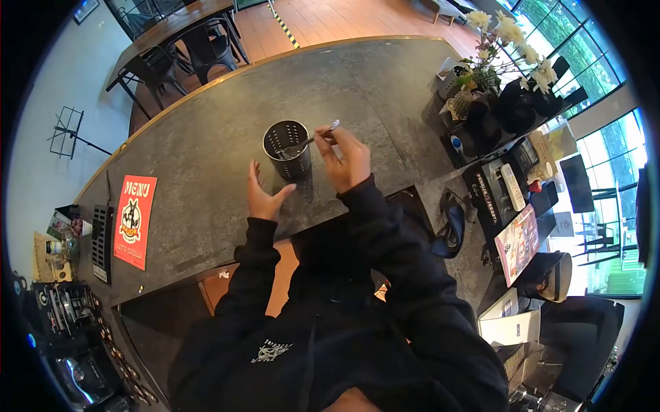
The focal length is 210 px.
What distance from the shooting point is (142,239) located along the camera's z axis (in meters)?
0.463

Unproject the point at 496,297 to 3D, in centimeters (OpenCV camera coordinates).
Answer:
(53.8, 26.9, 48.3)

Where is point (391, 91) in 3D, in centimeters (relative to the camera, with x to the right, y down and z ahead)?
(19.3, -38.8, 56.1)

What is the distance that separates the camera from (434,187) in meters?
0.523

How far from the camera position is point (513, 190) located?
0.407 metres

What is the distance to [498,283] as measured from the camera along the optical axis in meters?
0.490

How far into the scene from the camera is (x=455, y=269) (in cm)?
50.1

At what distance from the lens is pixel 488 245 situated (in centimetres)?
50.2

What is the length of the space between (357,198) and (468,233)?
1.225ft

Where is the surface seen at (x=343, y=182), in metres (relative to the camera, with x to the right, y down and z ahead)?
(0.020, -0.045, 0.296)

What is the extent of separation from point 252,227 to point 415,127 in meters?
0.512

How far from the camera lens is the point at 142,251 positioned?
1.498 feet

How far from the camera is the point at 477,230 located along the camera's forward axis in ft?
1.662

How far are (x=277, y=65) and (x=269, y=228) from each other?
0.541 m

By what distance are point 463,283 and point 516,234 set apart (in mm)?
212

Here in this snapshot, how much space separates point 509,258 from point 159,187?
1025 millimetres

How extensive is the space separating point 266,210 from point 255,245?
6.9 centimetres

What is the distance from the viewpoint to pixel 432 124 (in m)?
0.548
